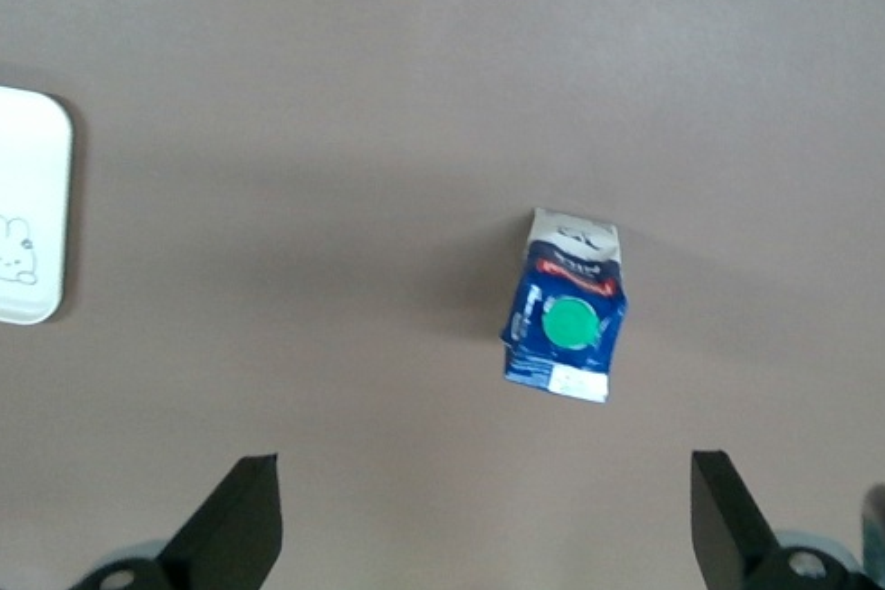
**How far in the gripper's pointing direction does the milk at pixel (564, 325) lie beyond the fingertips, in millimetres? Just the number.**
280

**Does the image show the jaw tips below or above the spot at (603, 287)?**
below

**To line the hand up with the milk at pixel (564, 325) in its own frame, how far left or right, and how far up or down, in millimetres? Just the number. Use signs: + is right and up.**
[34, -47]

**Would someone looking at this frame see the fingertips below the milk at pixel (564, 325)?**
yes

